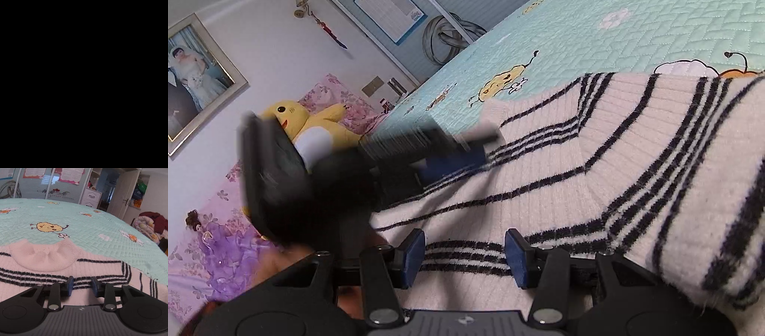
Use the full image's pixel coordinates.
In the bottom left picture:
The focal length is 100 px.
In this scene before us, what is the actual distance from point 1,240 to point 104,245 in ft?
0.952

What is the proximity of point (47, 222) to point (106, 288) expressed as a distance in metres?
0.311

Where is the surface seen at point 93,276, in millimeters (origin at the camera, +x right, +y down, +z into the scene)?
(17, 40, 159)

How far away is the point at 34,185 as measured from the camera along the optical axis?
4.333 feet

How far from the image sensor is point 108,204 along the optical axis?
2.817m

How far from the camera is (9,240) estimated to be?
17.2 centimetres

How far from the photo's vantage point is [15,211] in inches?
14.10

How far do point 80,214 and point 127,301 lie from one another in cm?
59.5

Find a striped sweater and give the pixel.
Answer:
[31,284]

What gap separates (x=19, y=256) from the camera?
0.142 meters

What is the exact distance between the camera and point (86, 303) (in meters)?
0.112

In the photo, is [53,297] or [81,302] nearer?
[53,297]

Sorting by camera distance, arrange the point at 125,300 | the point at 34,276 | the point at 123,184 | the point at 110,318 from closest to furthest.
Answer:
the point at 110,318
the point at 125,300
the point at 34,276
the point at 123,184

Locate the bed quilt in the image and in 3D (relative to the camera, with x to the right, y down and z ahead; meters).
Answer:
[83, 219], at (-0.003, -0.171, 0.490)

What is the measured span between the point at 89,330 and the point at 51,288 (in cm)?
6.4

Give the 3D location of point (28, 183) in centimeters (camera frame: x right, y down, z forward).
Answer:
(-103.4, -132.2, 123.6)

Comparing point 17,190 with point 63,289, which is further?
point 17,190

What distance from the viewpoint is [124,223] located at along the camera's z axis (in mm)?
853

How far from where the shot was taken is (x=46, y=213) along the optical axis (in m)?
0.423
